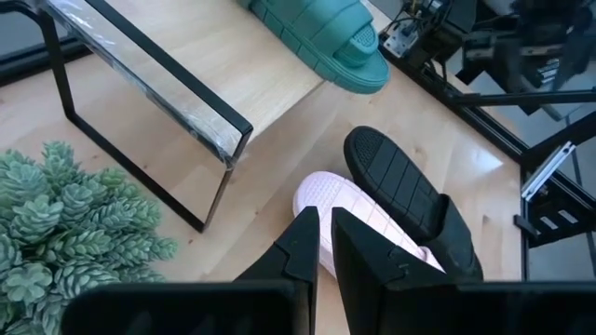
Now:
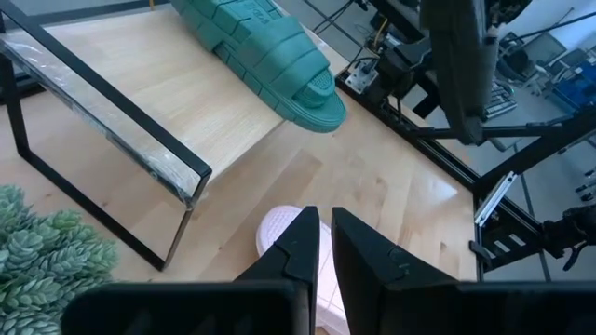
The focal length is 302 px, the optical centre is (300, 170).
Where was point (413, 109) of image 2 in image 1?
[457, 74]
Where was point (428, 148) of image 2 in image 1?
[473, 116]
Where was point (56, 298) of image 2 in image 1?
[108, 249]
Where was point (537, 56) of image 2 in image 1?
out of view
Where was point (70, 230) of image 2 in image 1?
[116, 187]
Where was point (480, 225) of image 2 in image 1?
[526, 199]
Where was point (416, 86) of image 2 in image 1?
[460, 50]
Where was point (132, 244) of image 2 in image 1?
[173, 206]
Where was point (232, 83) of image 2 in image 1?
[269, 41]
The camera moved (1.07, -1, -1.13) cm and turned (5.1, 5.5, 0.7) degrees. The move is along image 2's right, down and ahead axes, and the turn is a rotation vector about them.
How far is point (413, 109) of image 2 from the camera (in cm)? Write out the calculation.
Same point in image 1: (457, 74)
Lens distortion: small
Without the rotation = (457, 74) rotated by (-5.1, -5.5, -0.7) degrees = (418, 105)
Disparity in x = 418 − 413 = 5 px, too small to triangulate
Depth by eye ≈ 96.6 cm
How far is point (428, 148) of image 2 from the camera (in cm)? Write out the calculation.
Same point in image 1: (473, 116)
Lens distortion: small
Without the rotation = (473, 116) rotated by (-5.1, -5.5, -0.7) degrees = (434, 143)
Disparity in x = 434 − 428 = 6 px, too small to triangulate
Depth by eye ≈ 75.4 cm
